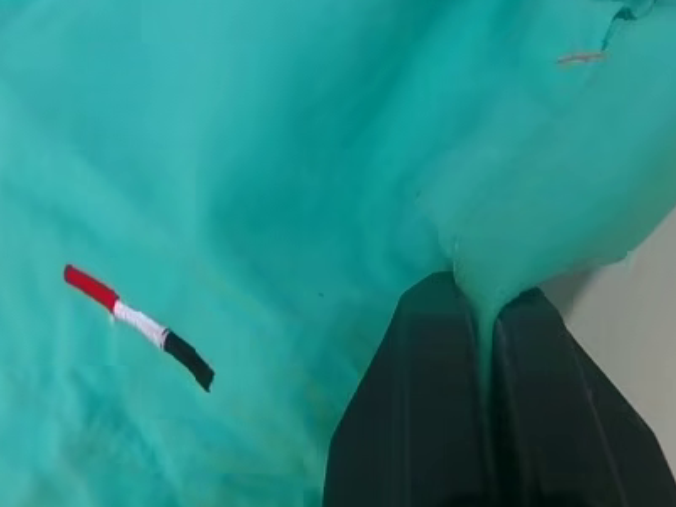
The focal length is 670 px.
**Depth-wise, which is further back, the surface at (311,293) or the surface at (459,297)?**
The surface at (311,293) is farther.

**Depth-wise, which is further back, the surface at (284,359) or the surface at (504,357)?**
The surface at (284,359) is farther.

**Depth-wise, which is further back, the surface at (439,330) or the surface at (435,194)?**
The surface at (435,194) is farther.

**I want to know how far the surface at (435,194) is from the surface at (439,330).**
Close to 44mm.

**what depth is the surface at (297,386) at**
Roughly 109mm.

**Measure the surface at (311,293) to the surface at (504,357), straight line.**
Somewhere around 48mm.

